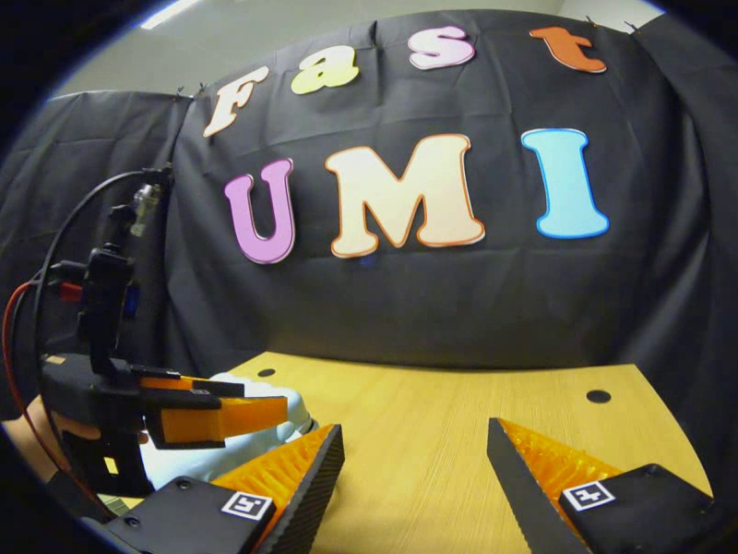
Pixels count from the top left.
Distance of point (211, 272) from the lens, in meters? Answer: 0.996 meters.
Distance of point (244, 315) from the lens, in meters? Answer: 0.977 meters.
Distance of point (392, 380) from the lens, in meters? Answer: 0.723 meters.
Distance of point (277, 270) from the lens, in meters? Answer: 0.881 meters.
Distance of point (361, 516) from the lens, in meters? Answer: 0.296 meters.
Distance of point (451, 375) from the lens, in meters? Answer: 0.710 meters.
